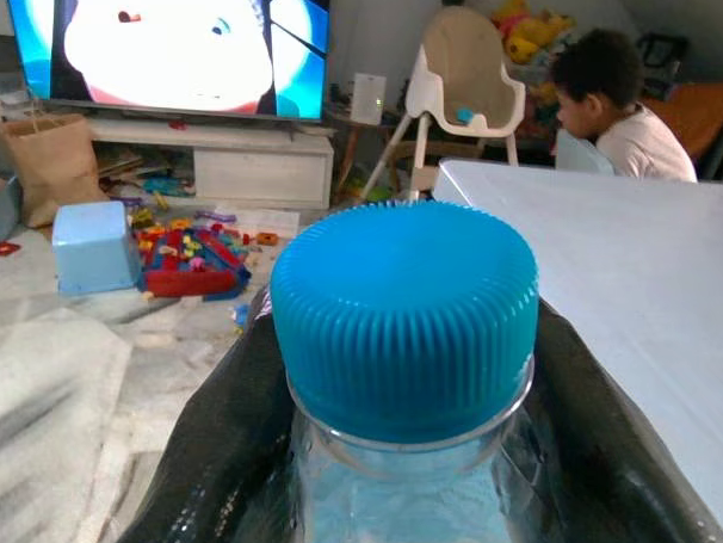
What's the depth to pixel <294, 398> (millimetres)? ~65 millimetres
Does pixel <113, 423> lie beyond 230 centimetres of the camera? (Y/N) N
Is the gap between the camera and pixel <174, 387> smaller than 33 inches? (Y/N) N
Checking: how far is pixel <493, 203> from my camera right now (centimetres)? ~49.1 centimetres
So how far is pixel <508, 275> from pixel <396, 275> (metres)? ~0.014 metres
